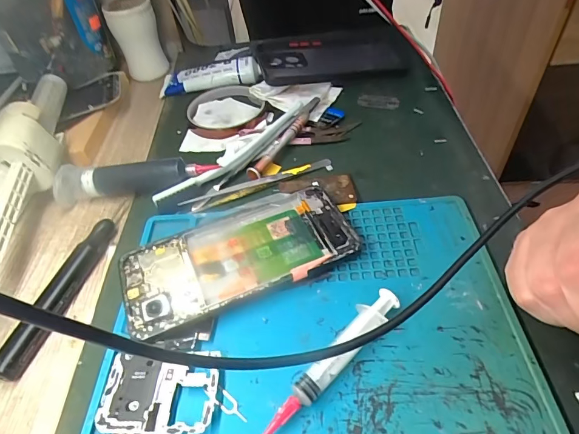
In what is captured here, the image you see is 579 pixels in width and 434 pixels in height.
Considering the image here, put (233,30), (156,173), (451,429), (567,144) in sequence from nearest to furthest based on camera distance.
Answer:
(451,429) < (156,173) < (233,30) < (567,144)

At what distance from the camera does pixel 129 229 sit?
0.313m

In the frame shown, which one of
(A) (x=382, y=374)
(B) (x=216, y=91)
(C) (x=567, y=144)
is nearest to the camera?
(A) (x=382, y=374)

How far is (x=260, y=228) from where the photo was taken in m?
0.287

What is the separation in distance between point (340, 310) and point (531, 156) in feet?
4.648

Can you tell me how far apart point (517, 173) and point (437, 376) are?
143.2cm

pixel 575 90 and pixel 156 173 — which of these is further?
pixel 575 90

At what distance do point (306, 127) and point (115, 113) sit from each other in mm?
222

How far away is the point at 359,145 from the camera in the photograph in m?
0.357

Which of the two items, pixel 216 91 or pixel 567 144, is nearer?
pixel 216 91

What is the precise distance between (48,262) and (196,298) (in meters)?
0.141

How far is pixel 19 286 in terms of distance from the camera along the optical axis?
0.943 ft

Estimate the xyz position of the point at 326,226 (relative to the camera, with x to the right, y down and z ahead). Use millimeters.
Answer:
(26, 7, 277)

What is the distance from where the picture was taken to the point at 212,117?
16.15 inches

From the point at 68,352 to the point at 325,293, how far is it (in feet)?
0.552

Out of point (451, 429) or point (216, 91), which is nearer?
point (451, 429)

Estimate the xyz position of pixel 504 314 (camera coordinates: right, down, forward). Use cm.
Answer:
(13.0, 5.9, 23.3)

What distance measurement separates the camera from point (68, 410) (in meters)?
0.222

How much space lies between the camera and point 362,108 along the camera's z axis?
0.394 m

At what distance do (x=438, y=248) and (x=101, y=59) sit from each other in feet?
1.413

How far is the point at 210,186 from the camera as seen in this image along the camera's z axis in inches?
12.83

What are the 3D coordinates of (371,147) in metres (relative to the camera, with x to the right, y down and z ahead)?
(0.075, -0.063, 0.352)

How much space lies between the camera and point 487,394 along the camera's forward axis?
0.204 m
